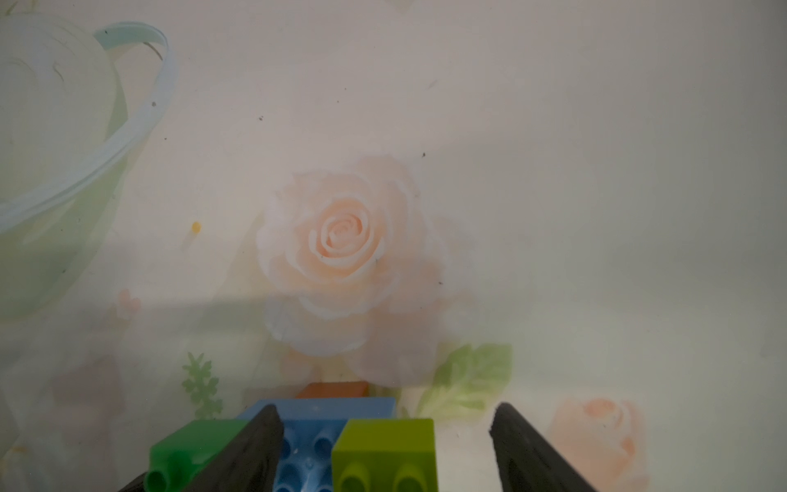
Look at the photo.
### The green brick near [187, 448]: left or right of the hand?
left

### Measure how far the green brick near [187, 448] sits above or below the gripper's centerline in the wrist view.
down: 7 millimetres

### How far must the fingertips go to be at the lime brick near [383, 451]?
17 millimetres

